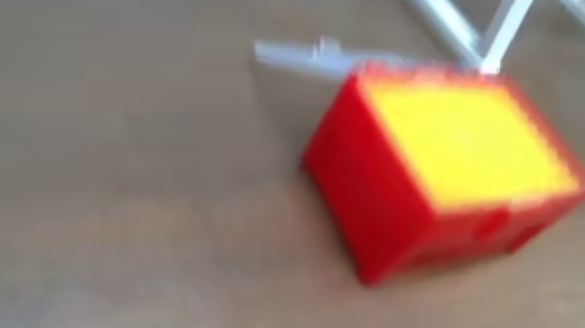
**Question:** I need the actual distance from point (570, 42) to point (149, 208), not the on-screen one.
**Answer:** approx 0.545 m

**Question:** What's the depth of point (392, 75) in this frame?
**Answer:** I'd estimate 0.269 m.

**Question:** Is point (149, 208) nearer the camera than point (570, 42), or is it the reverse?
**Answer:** Point (149, 208).

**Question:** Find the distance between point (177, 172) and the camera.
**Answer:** I'd estimate 0.248 m.

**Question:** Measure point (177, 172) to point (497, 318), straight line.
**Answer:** About 0.176 m apart.

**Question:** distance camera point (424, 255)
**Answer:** It's roughly 0.243 m from the lens.

